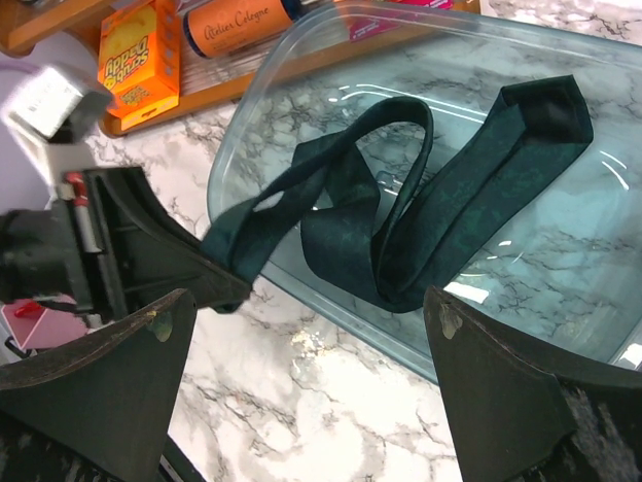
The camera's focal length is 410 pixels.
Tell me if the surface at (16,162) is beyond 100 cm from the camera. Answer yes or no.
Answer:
no
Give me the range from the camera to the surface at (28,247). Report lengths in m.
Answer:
The camera is 0.249 m from the surface at (28,247).
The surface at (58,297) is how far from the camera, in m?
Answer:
It's roughly 0.273 m from the lens.
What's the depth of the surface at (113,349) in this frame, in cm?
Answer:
The depth is 9.2 cm.
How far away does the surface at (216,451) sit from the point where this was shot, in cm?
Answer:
It's roughly 41.8 cm from the lens.
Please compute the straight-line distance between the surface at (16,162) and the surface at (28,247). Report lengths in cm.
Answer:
It's about 46.7 cm.
